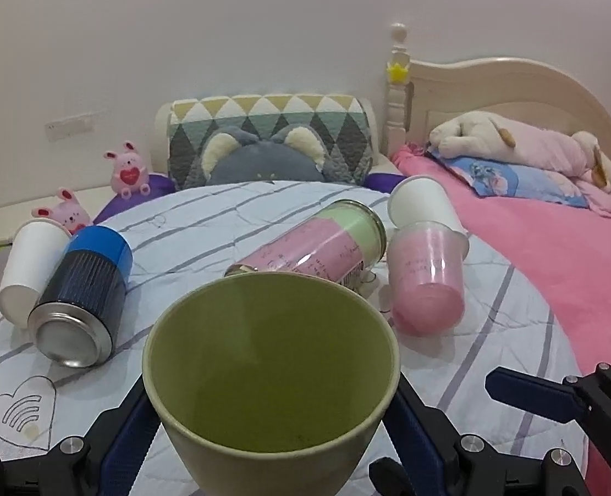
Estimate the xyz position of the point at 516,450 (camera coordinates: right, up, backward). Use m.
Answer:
(0.131, -0.115, -0.147)

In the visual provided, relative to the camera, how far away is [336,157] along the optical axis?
104.7cm

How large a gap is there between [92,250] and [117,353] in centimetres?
8.3

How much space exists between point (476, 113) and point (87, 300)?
1.333m

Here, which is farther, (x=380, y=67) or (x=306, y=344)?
(x=380, y=67)

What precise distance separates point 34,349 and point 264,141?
0.855 metres

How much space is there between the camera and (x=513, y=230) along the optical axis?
29.20 inches

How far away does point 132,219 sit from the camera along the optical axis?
0.393 metres

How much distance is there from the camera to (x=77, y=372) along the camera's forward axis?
0.609 ft

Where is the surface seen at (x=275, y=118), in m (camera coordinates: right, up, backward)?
(-0.089, 0.418, -1.031)

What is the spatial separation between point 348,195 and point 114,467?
44.0 centimetres

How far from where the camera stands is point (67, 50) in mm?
901

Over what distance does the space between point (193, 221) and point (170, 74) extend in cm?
95.8

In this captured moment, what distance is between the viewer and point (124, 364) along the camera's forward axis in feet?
0.654

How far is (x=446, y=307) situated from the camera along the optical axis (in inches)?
8.46

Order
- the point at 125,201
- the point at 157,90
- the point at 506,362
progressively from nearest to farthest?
the point at 506,362 < the point at 125,201 < the point at 157,90

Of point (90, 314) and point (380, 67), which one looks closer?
point (90, 314)

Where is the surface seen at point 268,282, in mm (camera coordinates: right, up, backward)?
(-14, -13, -130)

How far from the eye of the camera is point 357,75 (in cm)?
112.6

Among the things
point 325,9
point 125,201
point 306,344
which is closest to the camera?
point 306,344

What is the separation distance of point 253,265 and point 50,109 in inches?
55.30

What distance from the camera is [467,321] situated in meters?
0.251

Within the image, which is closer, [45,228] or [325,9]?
[45,228]
